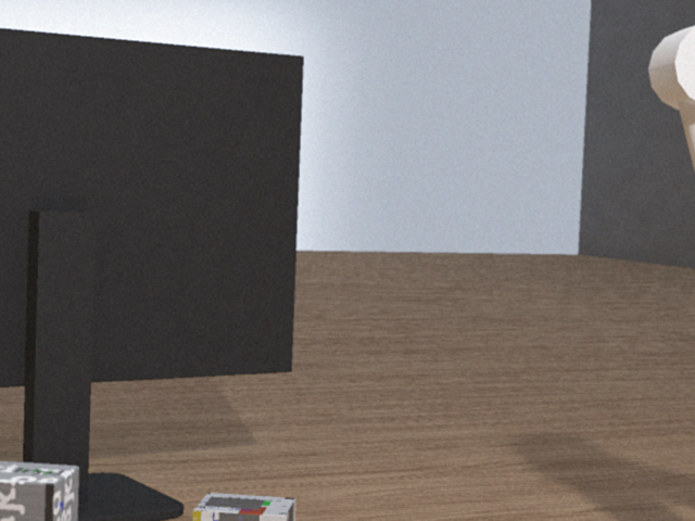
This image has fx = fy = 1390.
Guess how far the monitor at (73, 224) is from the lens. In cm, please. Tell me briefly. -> 126 cm or so.
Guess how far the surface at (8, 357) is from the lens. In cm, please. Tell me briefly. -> 126 cm or so.
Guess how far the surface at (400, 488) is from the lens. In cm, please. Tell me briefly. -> 145 cm or so.
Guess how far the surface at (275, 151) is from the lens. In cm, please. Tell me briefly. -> 141 cm or so.
